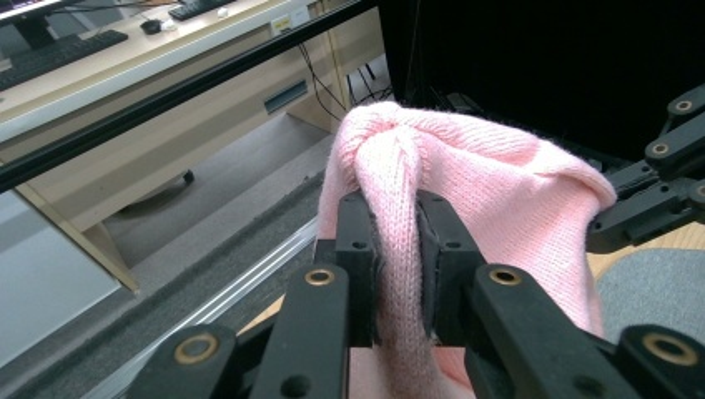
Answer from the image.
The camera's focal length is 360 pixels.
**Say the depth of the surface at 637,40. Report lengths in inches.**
39.3

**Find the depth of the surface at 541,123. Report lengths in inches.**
55.6

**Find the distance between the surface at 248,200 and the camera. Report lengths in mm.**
1597

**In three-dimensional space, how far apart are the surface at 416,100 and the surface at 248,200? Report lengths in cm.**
83.9

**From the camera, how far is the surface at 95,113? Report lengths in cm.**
102.6

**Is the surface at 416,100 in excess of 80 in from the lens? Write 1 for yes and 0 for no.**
0

